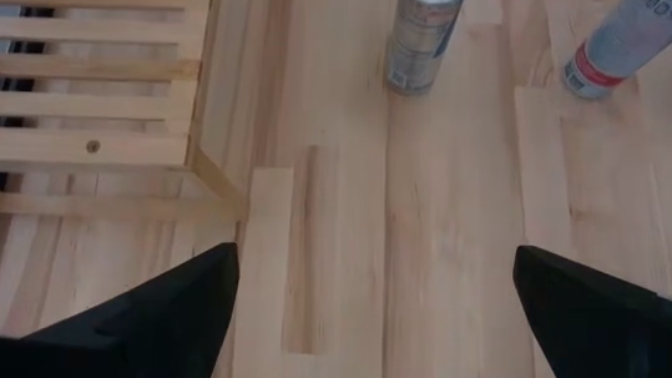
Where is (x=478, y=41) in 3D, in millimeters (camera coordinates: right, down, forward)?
(161, -167, 453)

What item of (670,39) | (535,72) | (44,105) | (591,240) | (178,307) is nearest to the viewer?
(178,307)

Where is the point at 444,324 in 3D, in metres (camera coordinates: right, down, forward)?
(0.100, 0.126, 0.367)

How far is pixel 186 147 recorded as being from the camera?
24.3 cm

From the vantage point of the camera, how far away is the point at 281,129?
1.403ft

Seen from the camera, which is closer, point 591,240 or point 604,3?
point 591,240

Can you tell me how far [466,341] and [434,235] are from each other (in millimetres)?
102

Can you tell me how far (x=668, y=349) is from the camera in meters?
0.063

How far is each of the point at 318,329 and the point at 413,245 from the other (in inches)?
4.71

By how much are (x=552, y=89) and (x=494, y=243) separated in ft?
0.621

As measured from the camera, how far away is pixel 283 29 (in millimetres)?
463

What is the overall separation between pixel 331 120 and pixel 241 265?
6.82 inches

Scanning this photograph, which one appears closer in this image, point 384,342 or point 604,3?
point 384,342

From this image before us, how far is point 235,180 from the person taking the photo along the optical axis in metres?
0.411

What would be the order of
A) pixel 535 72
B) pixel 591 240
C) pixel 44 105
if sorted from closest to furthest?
pixel 44 105 → pixel 591 240 → pixel 535 72

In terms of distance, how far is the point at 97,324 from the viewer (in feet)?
0.202

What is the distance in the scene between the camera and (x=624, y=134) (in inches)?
16.47

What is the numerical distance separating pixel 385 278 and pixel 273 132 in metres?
0.188

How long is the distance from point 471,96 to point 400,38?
119 mm

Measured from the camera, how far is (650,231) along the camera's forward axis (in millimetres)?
388

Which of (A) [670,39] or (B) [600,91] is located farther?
(B) [600,91]

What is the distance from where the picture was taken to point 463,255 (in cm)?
38.6

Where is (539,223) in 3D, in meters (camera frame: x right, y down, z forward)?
(0.202, 0.035, 0.393)
